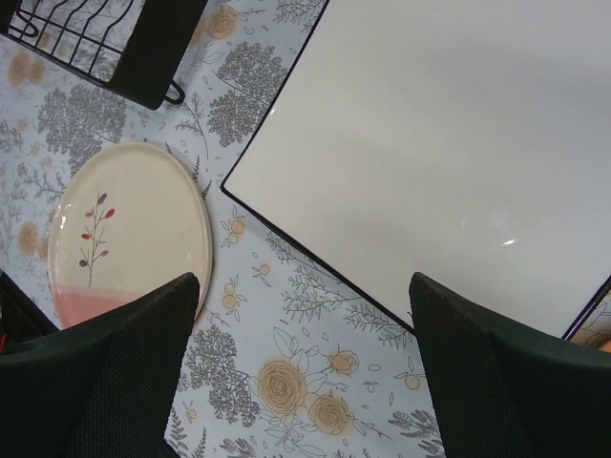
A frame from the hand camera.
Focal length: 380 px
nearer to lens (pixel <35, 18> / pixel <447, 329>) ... Pixel <447, 329>
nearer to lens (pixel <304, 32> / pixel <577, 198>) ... Pixel <577, 198>
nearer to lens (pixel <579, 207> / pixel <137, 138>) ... Pixel <579, 207>
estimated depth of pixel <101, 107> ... 39.1 cm
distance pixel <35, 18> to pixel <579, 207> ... 57.6 cm
